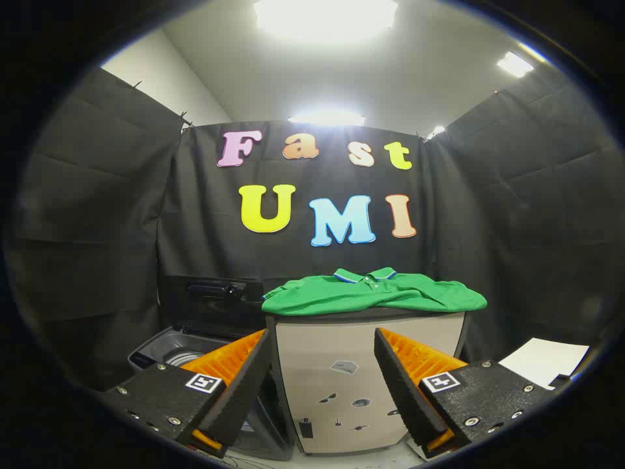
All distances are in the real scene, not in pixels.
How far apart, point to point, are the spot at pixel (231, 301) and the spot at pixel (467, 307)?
about 60.3 centimetres
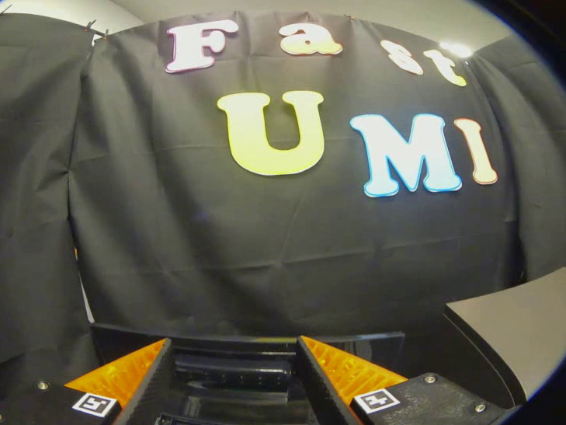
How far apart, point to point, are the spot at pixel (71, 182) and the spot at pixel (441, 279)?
about 122.2 centimetres
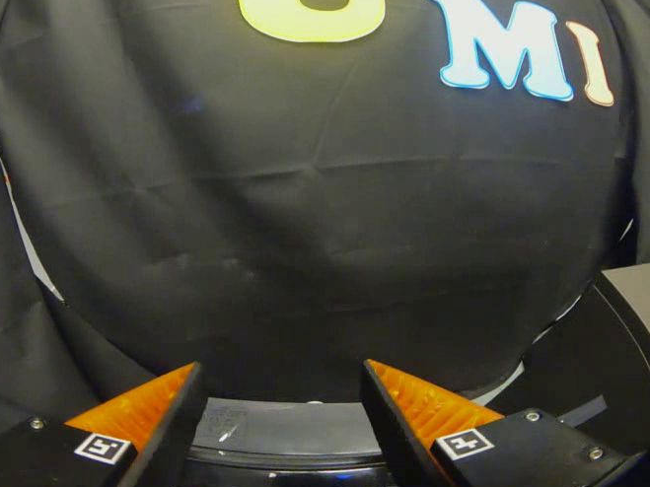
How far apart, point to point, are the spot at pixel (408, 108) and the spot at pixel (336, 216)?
about 28.2 centimetres
